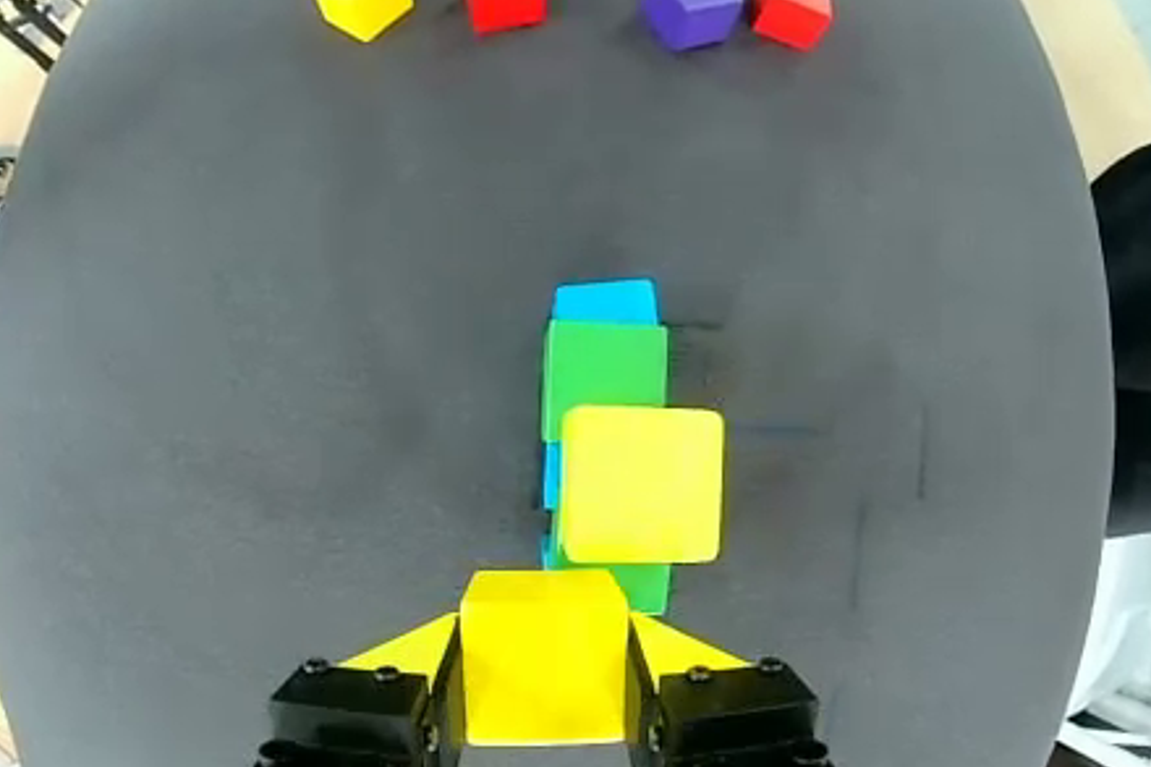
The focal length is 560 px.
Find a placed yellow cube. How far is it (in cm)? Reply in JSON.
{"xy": [639, 482], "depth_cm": 10.4}
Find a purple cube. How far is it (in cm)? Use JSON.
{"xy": [691, 3], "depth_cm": 16.8}
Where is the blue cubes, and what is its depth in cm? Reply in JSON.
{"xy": [605, 299], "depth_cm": 16.2}
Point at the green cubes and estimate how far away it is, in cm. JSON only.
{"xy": [605, 378], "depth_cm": 13.1}
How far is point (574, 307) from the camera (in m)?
0.161
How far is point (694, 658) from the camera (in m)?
0.080
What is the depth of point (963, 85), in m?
0.203
